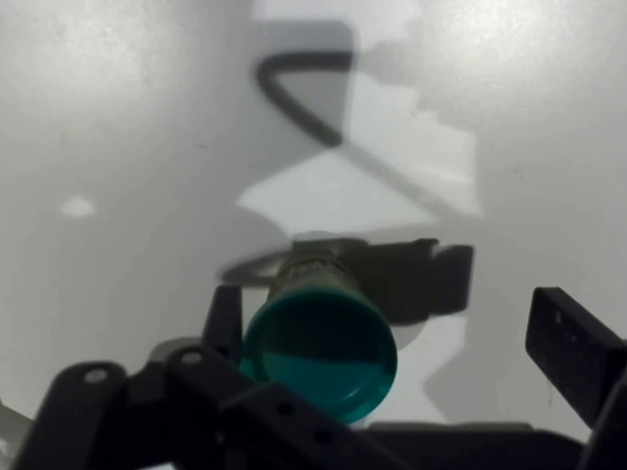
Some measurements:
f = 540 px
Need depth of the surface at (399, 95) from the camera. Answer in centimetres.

20.2

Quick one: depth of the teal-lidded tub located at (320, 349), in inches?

7.0

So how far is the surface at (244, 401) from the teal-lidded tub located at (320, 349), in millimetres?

87

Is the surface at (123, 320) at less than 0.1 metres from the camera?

No

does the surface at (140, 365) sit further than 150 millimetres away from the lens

Yes

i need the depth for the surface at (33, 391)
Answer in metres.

0.241

